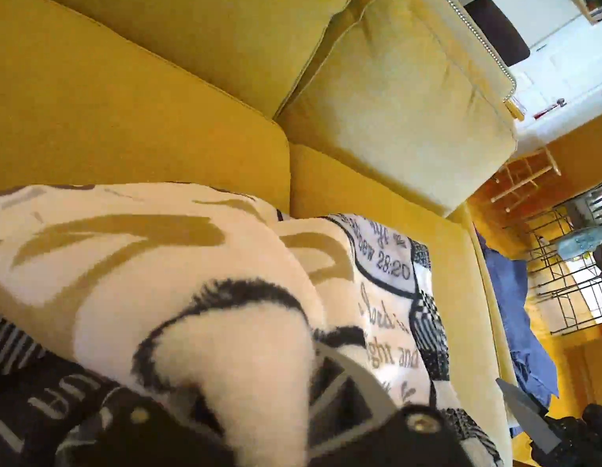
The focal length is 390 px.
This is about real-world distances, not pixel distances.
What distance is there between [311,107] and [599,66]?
322.3 centimetres

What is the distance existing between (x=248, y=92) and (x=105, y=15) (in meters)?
0.254

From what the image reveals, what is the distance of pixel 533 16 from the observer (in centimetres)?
235.1

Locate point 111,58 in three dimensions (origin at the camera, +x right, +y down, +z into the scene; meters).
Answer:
(-0.238, -0.222, 0.451)

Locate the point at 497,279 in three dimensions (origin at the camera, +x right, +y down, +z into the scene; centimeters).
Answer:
(141.1, 33.1, 270.6)

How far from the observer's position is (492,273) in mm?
2706

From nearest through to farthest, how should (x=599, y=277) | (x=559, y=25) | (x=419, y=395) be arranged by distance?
(x=419, y=395), (x=559, y=25), (x=599, y=277)

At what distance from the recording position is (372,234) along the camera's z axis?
1.815 ft

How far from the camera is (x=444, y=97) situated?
0.788m

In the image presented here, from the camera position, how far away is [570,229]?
3319 mm

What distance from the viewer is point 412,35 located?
0.692 m

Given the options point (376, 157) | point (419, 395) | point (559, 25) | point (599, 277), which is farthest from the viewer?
point (599, 277)

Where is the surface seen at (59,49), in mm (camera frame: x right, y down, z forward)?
(-281, -217, 403)

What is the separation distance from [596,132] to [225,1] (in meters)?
3.882

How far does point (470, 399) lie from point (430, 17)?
73.2 centimetres

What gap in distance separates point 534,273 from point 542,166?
105.9cm

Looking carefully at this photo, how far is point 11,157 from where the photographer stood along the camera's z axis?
0.321 m

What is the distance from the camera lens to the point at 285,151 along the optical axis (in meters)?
0.633

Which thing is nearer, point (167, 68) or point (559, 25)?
point (167, 68)

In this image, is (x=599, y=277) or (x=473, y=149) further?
(x=599, y=277)

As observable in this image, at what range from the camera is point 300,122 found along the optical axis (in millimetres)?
760

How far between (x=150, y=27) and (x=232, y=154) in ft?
0.748

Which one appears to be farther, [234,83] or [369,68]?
[369,68]
